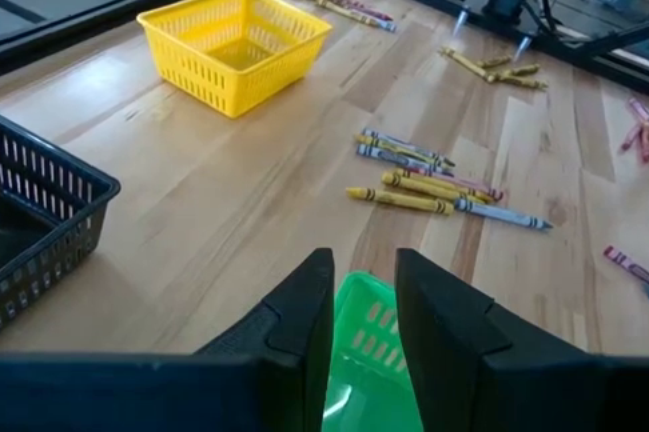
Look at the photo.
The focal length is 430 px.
Q1. On which side should I place a label so it stays clear of the red crayon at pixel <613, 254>, right or left?
A1. left

Q2. Turning the image 90 degrees counterclockwise, in which half would the red crayon land, bottom or top?
A2. top

Q3. If I poke the black bin at pixel <4, 200> on its left side, will it slide toward the centre of the photo?
A3. yes

Q4. Which half of the photo could you skip when looking for the part of the black bin at pixel <4, 200>, left or right?
A4. right

